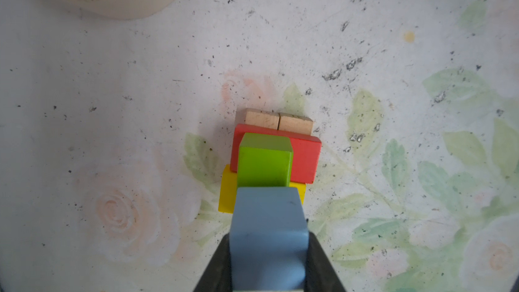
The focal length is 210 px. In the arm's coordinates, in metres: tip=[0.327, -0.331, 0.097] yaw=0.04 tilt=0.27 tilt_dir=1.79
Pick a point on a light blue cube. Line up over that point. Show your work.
Light blue cube: at (269, 234)
Spot straight below the gripper: (267, 249)
Error right in the picture: about 0.002 m
Error up in the picture: about 0.017 m
Picture right, in the arm's axes = (cos(yaw), sin(yaw)) = (cos(0.04), sin(0.04)) = (0.999, 0.040)
Picture up, in the arm's axes = (-sin(yaw), cos(yaw)) = (-0.040, 0.999)
Move = error right * picture right + error up * picture up = 0.002 * (0.999, 0.040) + 0.017 * (-0.040, 0.999) = (0.001, 0.017) m
Target = tip + move = (0.327, -0.331) + (0.001, 0.017) = (0.328, -0.314) m
Length of the move = sqrt(0.001^2 + 0.017^2) = 0.017 m
Lined up before moving (within 0.02 m)? 0.017 < 0.02, so yes
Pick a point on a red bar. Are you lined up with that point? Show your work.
Red bar: at (306, 145)
Spot straight below the gripper: (267, 249)
Error right in the picture: about 0.024 m
Error up in the picture: about 0.030 m
Picture right, in the arm's axes = (cos(yaw), sin(yaw)) = (cos(0.04), sin(0.04)) = (0.999, 0.040)
Picture up, in the arm's axes = (-sin(yaw), cos(yaw)) = (-0.040, 0.999)
Move = error right * picture right + error up * picture up = 0.024 * (0.999, 0.040) + 0.030 * (-0.040, 0.999) = (0.023, 0.031) m
Target = tip + move = (0.327, -0.331) + (0.023, 0.031) = (0.350, -0.300) m
Length of the move = sqrt(0.023^2 + 0.031^2) = 0.039 m
Lined up (within 0.02 m)? 0.039 >= 0.02, so no
